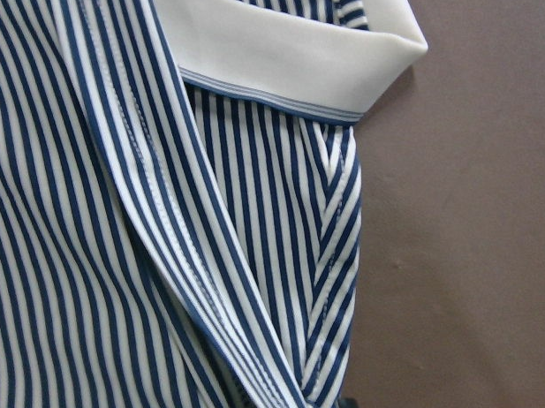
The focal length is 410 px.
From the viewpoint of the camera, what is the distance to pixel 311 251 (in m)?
0.163

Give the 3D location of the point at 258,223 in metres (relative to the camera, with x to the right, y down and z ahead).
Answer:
(-0.006, 0.008, 0.165)

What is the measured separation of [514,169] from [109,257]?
0.168 metres

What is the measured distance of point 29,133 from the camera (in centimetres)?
17.2

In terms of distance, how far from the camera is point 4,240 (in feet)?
0.551

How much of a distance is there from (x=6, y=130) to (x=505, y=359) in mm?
225

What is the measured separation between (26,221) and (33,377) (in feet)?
0.204

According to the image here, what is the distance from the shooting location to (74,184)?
0.167 m

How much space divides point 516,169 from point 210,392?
152mm

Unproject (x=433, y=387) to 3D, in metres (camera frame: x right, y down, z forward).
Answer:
(0.064, 0.073, 0.162)

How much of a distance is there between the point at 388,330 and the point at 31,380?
0.470 ft

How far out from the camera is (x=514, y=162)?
170 millimetres

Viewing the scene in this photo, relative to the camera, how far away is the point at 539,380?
16.1 centimetres

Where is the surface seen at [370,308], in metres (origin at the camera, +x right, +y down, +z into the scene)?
(0.040, 0.043, 0.166)

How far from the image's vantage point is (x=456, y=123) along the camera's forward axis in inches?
6.79

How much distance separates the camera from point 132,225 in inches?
6.33

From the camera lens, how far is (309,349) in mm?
159

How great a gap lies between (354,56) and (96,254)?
129 millimetres
